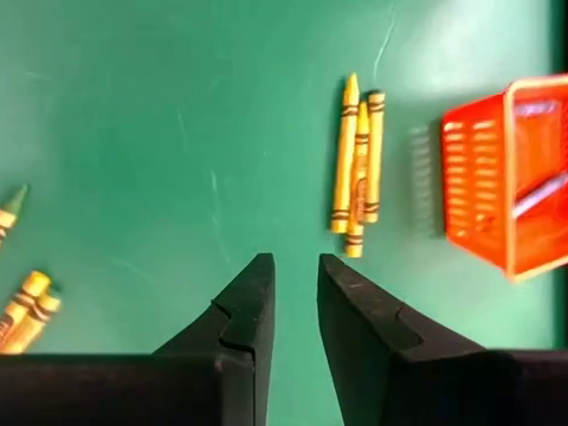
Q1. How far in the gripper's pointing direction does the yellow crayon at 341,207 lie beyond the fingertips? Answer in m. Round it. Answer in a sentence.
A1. Along the tool axis, the yellow crayon at 341,207 sits beyond the tool tip by 0.12m.

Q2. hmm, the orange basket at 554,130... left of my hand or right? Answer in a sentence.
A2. To bring the tool in line with the orange basket at 554,130, nudge it right.

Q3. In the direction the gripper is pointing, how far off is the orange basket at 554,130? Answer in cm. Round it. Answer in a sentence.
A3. Measured along the approach axis, the fingertips are short of the orange basket at 554,130 by 21cm.

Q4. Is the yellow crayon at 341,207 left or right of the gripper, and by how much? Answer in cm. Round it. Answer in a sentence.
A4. The side-to-side move that centers the gripper on the yellow crayon at 341,207 is 3cm right.

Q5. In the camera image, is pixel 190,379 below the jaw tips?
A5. Yes.

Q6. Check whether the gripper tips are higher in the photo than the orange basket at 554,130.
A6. No.

